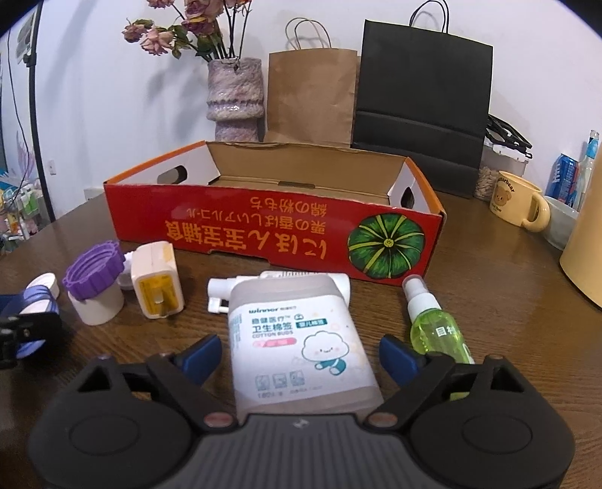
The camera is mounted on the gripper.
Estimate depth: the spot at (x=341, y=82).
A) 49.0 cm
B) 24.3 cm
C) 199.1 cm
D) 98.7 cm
A)
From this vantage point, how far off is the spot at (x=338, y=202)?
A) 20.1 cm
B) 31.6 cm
A)
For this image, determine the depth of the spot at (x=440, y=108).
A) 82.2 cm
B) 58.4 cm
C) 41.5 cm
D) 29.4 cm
C)
